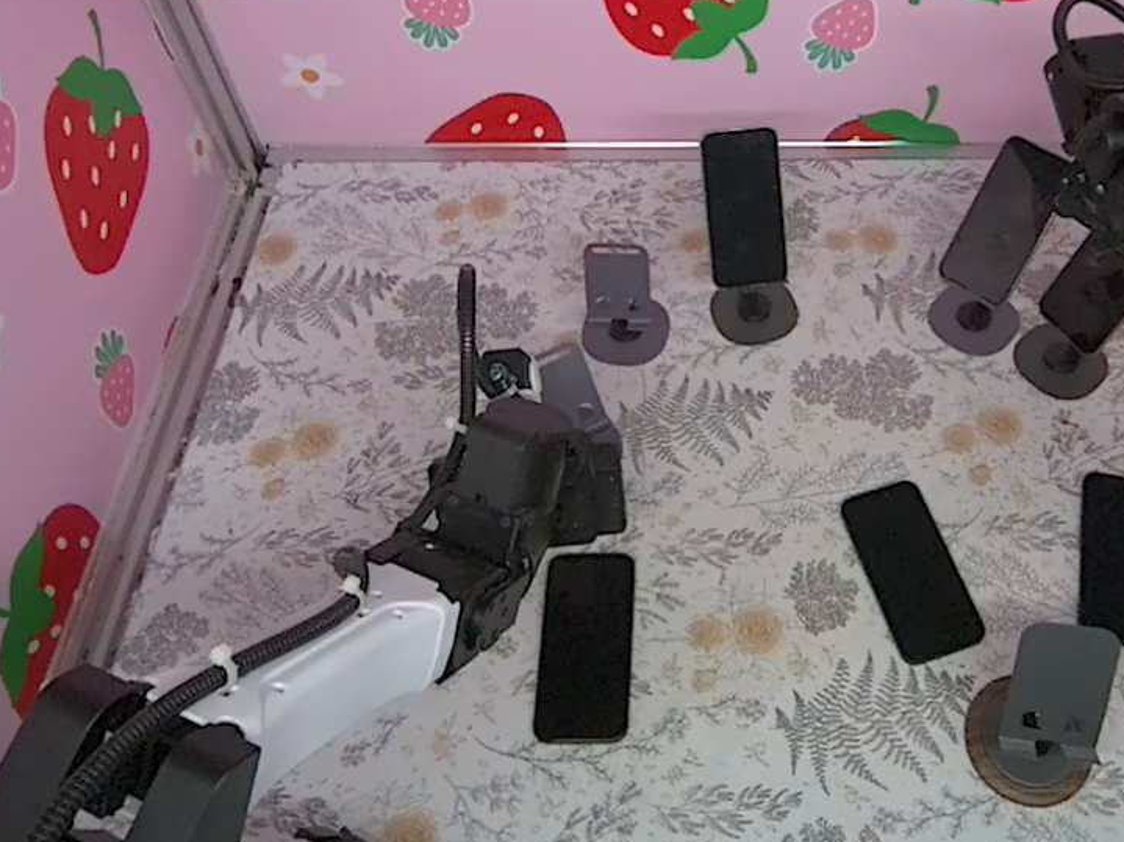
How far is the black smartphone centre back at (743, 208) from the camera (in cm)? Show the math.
Edge pixels: (739, 129), (747, 288)
True span ≈ 14.5 cm
Span in the image = √((747 - 739)² + (288 - 129)²) = 159 px
Focal length ≈ 1140 px
Distance from the camera = focal length × true span / span in the image = 1140 × 14.5 / 159 = 104.0 cm
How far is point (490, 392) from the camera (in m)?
0.787
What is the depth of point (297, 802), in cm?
82.3
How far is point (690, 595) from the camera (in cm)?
92.2
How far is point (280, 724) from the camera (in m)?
0.488
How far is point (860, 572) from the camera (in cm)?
93.2
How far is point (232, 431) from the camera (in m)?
1.019
